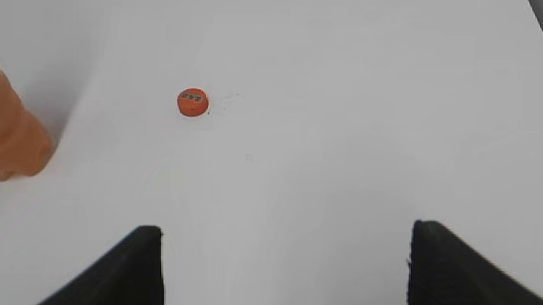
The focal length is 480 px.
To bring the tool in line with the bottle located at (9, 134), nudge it left.
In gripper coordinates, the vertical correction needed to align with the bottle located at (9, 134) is 0.075 m down.
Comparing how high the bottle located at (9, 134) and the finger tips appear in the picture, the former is higher.
